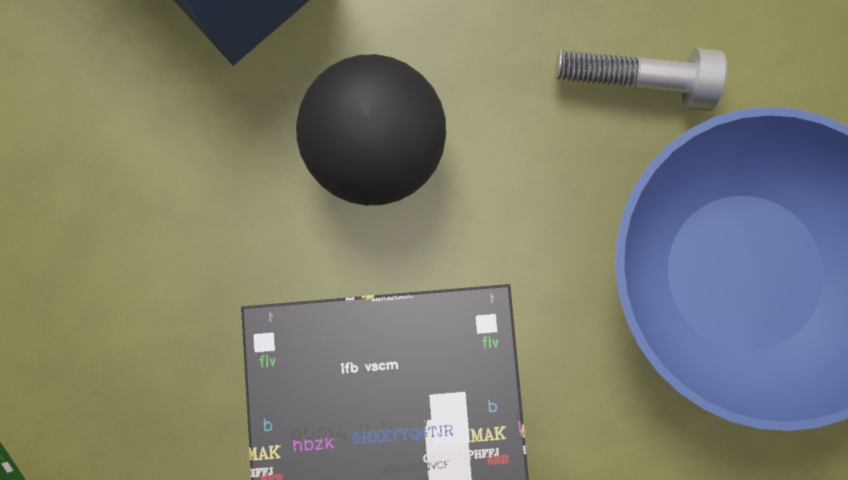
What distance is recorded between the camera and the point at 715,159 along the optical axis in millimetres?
318

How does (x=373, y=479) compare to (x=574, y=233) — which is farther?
(x=574, y=233)

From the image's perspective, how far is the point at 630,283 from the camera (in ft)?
1.000

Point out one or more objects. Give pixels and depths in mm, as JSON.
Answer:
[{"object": "ball", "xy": [371, 129], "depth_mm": 281}]

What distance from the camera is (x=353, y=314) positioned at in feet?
0.663

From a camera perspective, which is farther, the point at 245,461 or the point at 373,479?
the point at 245,461

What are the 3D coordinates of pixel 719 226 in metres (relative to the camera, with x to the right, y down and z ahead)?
(0.113, -0.005, 0.327)

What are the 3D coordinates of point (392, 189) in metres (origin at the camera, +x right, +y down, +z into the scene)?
(-0.011, -0.017, 0.295)

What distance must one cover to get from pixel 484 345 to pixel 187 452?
6.63 inches

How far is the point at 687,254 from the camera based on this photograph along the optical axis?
0.325 m

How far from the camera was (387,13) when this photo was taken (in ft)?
1.120

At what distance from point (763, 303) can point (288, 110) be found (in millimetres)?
197

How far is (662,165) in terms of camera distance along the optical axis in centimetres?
30.1

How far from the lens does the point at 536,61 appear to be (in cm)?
33.9

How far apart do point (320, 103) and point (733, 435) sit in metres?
0.196

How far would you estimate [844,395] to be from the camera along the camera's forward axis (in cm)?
29.6

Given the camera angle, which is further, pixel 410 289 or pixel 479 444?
pixel 410 289

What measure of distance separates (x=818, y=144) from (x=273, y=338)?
216 mm
